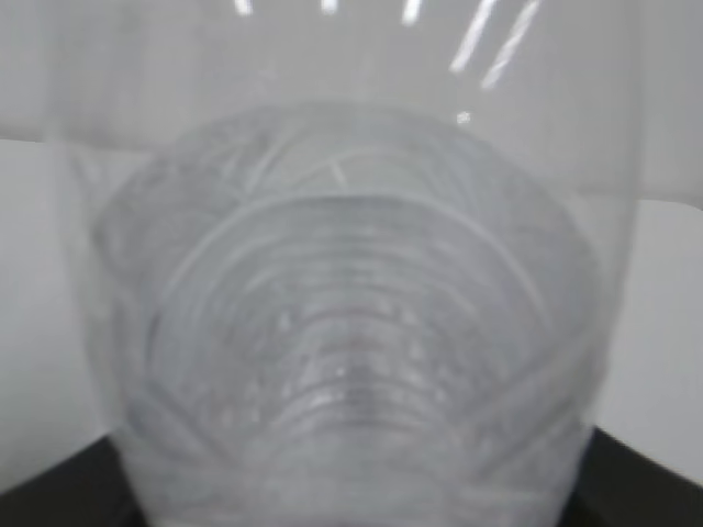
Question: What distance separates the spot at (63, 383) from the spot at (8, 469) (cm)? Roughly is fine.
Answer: 6

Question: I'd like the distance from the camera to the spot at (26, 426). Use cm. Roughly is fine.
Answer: 31

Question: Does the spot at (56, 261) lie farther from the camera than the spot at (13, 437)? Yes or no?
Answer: yes

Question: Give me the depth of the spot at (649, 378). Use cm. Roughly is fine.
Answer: 35

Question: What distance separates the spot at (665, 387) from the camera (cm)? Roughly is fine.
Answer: 35

